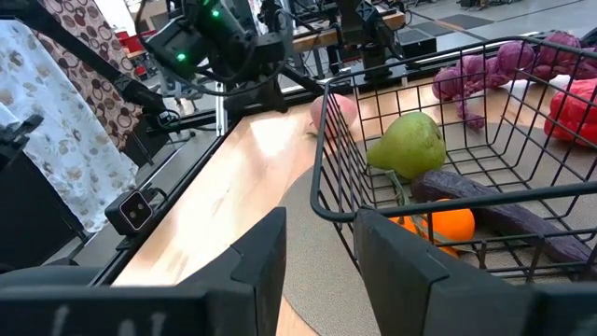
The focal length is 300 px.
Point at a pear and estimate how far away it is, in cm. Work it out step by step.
Location: (407, 152)
Edge pixels: (367, 161), (441, 134)
Apparent size = √((441 - 367)² + (161 - 134)²) = 79 px
Real size ≈ 9.1 cm
Depth = focal length × real size / apparent size = 300 × 9.1 / 79 = 34.6 cm
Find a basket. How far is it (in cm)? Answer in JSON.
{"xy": [510, 157], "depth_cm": 35.4}
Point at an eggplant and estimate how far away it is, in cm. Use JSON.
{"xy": [506, 218], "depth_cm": 23.7}
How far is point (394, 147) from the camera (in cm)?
34.5
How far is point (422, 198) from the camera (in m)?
0.31
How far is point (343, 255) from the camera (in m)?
0.30
